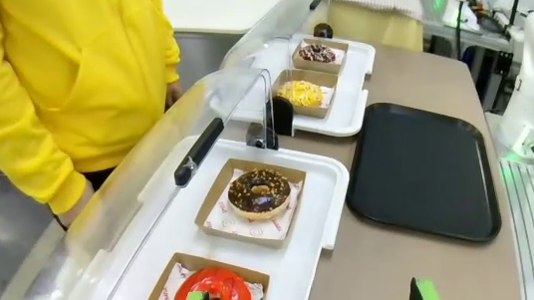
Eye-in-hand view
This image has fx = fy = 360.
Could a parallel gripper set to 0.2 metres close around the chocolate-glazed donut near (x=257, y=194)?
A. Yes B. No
A.

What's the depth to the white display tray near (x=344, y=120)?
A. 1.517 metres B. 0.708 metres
B.

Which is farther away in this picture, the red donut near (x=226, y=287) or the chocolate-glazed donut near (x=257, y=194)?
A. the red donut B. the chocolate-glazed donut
B.

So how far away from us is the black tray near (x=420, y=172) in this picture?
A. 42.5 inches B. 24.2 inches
B.

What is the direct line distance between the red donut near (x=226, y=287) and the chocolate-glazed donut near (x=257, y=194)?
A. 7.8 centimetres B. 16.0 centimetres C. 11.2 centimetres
B.

